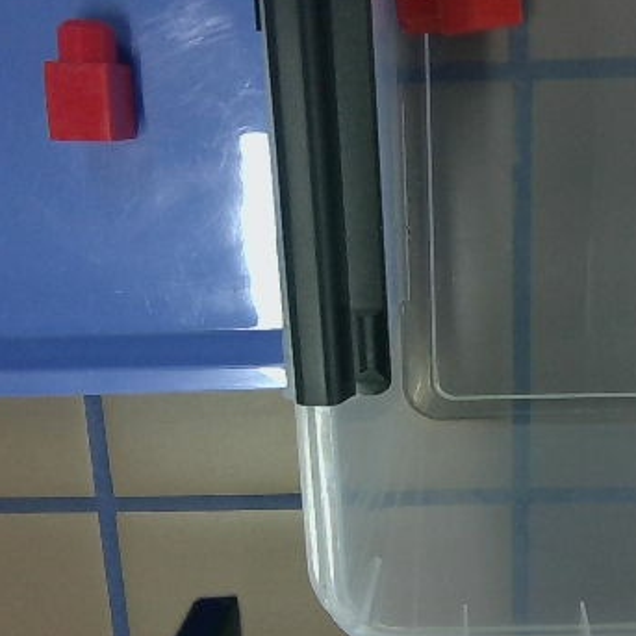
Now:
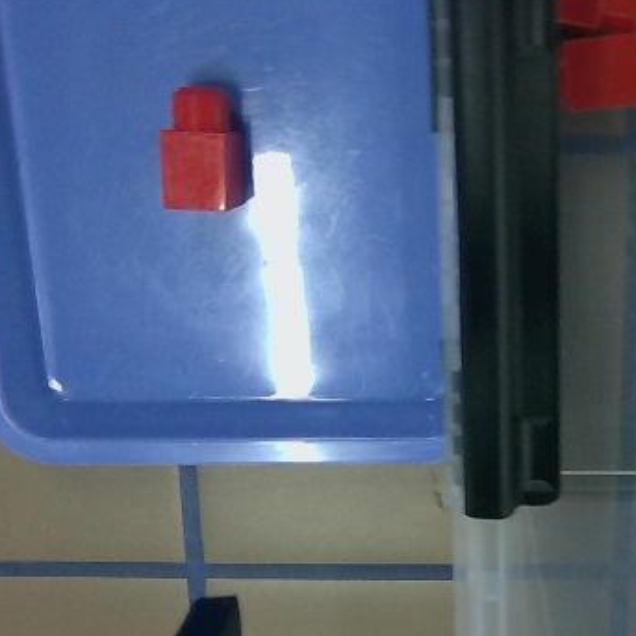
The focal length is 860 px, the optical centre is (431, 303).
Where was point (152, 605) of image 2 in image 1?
[65, 541]
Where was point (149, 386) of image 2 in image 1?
[51, 321]
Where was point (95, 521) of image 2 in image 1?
[6, 456]
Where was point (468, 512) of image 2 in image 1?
[299, 400]
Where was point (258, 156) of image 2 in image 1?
[149, 90]
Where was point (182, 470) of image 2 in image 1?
[87, 402]
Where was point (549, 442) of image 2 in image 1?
[382, 334]
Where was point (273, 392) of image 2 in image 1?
[172, 325]
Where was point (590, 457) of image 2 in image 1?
[487, 382]
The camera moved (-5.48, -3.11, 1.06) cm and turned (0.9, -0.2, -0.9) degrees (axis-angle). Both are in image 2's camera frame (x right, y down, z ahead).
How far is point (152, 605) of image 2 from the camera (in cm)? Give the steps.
Same point in image 1: (65, 541)
Lens distortion: small
With the camera's turn undone = (65, 541) rotated by (-0.9, 0.2, 0.9) degrees = (63, 549)
Parallax in x = 63 - 152 = -89 px
Pixels from centre = 63 - 431 = -368 px
Depth = (focal length × move right - pixels from centre × move ahead) / parallax = (860 × (-5.48) - (-368) × 1.06) / (-89) = (-4712.8 - (-390.08)) / (-89) = -4322.72 / (-89) = 48.6 cm
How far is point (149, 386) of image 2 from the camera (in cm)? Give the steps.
Same point in image 1: (51, 321)
Lens distortion: small
With the camera's turn undone = (51, 321) rotated by (-0.9, 0.2, 0.9) degrees = (54, 329)
Parallax in x = 54 - 149 = -95 px
Pixels from centre = 54 - 431 = -377 px
Depth = (focal length × move right - pixels from centre × move ahead) / parallax = (860 × (-5.48) - (-377) × 1.06) / (-95) = (-4712.8 - (-399.62)) / (-95) = -4313.18 / (-95) = 45.4 cm
